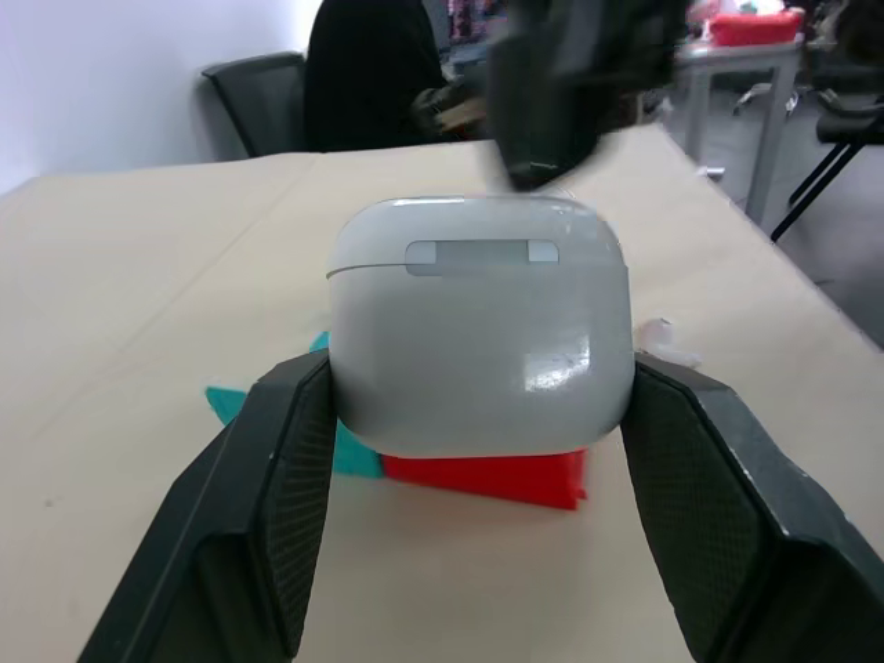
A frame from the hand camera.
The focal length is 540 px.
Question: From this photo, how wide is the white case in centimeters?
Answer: 5.0

